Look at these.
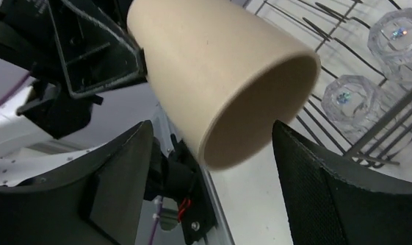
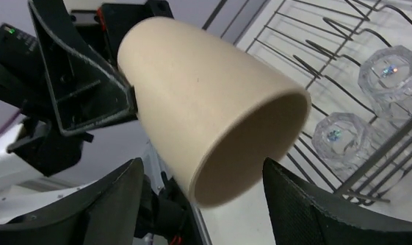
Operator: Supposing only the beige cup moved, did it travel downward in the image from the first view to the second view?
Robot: Yes.
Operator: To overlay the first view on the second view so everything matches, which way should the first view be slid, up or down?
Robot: Down.
